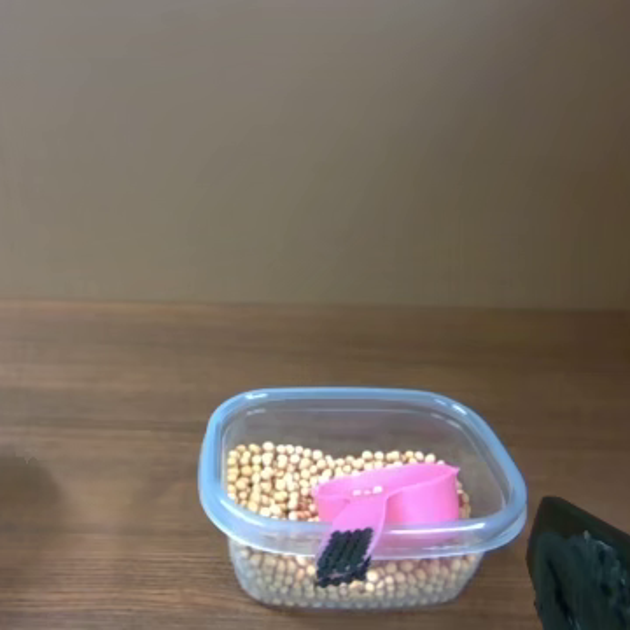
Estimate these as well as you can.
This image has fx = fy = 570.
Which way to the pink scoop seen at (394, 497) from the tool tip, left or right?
Right.
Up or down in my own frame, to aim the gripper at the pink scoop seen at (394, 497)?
Down.
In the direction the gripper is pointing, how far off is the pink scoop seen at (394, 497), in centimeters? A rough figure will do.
13 centimeters.
